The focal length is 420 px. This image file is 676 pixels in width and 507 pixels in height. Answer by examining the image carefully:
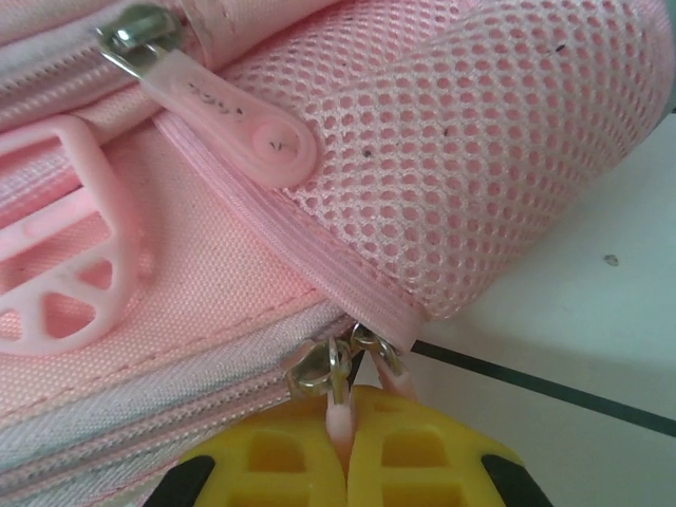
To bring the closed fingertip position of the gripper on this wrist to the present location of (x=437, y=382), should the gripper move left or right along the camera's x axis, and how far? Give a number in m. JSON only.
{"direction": "right", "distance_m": 0.027}

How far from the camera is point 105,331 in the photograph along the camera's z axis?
7.2cm

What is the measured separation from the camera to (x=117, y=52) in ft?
0.228

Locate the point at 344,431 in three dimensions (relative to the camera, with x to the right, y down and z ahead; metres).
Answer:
(0.001, 0.029, 0.069)

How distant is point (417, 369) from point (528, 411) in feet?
0.102

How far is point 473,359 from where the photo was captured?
120mm

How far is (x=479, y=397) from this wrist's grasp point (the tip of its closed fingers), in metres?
0.043

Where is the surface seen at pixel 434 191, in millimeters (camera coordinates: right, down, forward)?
(18, -12, 76)

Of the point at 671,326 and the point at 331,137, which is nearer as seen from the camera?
the point at 331,137

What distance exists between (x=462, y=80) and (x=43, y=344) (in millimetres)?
87

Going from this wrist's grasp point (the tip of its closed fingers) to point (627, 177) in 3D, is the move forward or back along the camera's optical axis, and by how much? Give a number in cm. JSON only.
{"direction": "forward", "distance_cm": 3.6}

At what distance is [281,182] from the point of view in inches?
2.92

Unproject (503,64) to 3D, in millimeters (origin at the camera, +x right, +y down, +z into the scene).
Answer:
(31, -37, 78)

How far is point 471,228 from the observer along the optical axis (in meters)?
0.080

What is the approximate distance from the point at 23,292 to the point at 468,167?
0.255 ft

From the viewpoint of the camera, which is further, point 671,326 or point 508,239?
point 671,326

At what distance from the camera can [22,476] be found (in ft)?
0.221

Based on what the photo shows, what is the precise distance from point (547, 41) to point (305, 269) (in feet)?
0.206

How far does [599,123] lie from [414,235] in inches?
1.84

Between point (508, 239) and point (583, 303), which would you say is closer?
point (508, 239)

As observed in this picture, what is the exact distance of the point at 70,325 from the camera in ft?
0.231

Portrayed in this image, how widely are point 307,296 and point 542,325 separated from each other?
76 mm

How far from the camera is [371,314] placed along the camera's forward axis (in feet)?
0.246

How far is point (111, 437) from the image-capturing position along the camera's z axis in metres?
0.071

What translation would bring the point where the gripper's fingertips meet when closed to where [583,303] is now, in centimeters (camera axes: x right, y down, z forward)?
(6.7, -2.2, 2.4)
